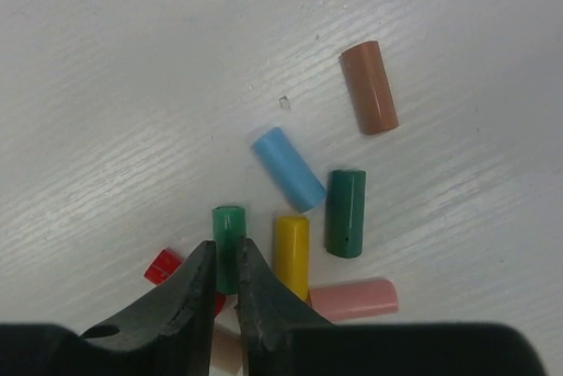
<question>What's the approach-axis offset to the bright green cap from the fingertips (millimeters)?</question>
<answer>10 mm</answer>
